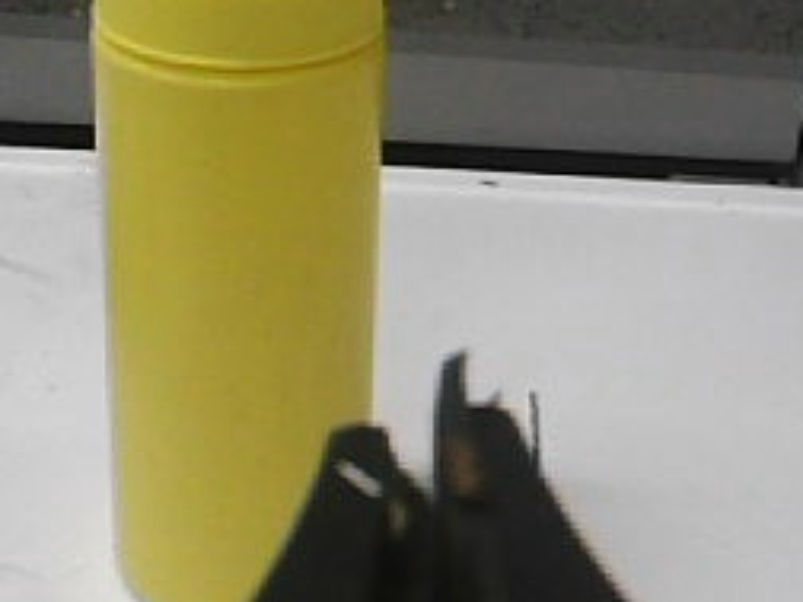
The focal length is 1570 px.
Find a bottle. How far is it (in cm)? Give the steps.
Position in the image: (240, 11)
Edges: (98, 78), (380, 132)
Apparent size = sqrt((380 - 98)^2 + (132 - 78)^2) = 287 px
True size ≈ 6.0 cm
Depth = focal length * true size / apparent size = 1570 * 6.0 / 287 = 32.8 cm
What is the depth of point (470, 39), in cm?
58.3
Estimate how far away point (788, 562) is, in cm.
40.1
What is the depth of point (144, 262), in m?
0.335
